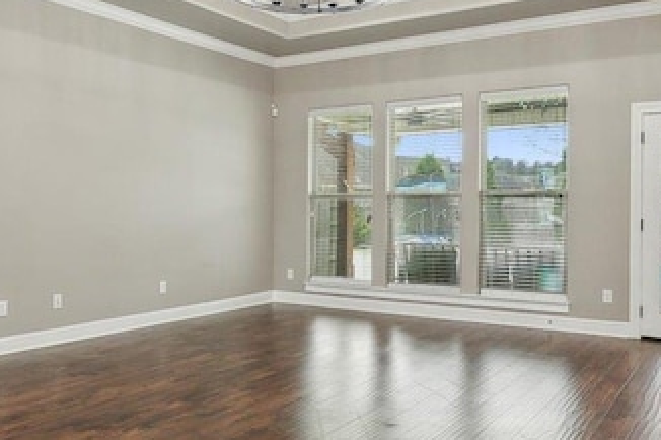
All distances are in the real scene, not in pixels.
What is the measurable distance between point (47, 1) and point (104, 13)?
0.60 meters

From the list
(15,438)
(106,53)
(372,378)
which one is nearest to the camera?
(15,438)

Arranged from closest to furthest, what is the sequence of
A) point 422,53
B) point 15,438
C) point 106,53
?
1. point 15,438
2. point 106,53
3. point 422,53

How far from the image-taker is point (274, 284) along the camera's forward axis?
869cm

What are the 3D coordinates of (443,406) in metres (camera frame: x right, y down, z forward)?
(0.71, 1.17, 4.26)

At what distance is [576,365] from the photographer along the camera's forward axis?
5.34m

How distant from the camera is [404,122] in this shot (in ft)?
25.6

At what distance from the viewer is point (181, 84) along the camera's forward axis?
7.25 metres

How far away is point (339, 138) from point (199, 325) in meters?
2.93

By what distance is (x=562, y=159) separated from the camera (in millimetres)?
6858

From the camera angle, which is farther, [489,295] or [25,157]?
[489,295]

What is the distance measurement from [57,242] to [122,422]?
2.61 meters

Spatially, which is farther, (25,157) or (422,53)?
(422,53)

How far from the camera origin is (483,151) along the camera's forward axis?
23.8ft

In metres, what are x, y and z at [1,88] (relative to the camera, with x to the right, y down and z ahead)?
(-2.76, -1.11, 5.50)

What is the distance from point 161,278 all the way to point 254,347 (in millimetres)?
1645

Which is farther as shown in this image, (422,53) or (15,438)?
(422,53)

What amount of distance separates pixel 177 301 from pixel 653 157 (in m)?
5.01

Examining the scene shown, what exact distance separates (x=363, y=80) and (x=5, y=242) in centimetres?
439

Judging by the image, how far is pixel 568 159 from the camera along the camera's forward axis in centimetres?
678

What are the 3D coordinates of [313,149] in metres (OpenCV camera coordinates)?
(-0.22, -0.91, 8.47)

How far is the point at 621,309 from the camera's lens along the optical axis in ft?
21.3

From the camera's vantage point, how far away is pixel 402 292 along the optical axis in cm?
775
